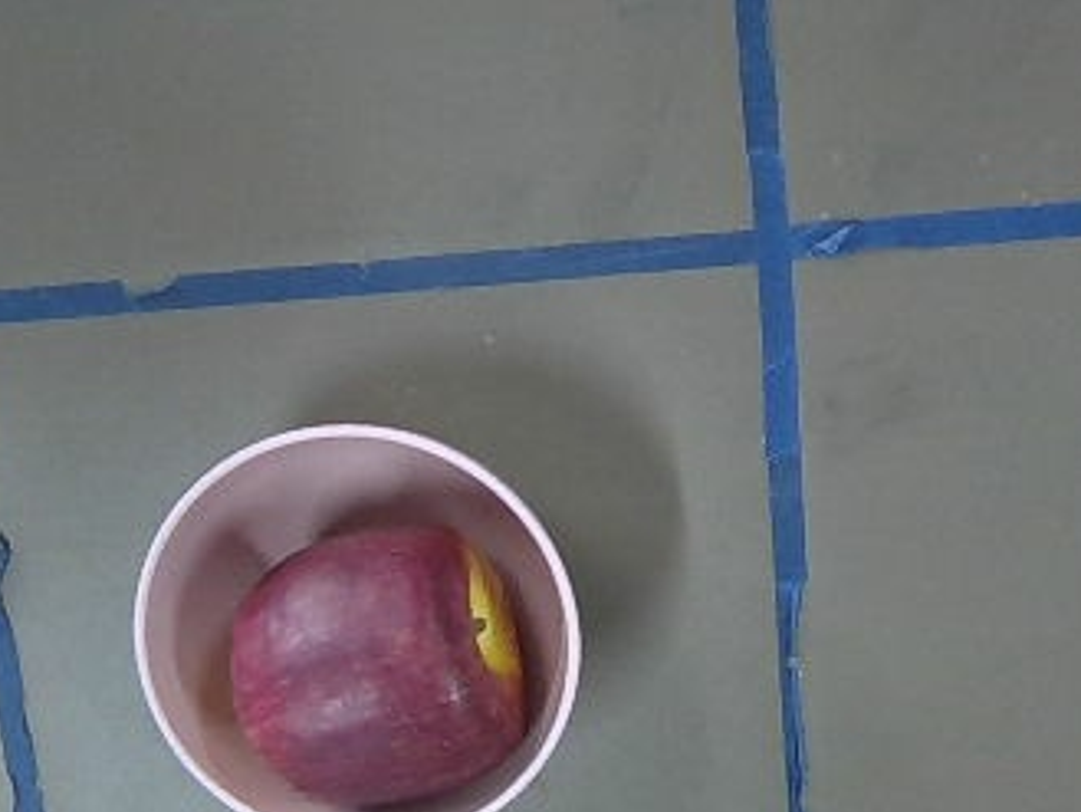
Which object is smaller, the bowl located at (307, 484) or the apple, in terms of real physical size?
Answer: apple
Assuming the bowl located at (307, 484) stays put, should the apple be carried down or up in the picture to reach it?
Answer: up
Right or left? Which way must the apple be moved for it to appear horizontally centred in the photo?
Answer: right
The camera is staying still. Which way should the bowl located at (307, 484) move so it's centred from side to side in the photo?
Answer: right
